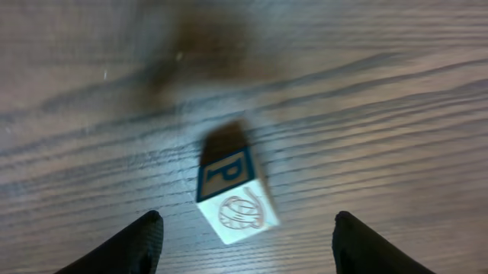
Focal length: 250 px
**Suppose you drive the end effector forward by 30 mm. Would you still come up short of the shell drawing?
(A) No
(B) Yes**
(A) No

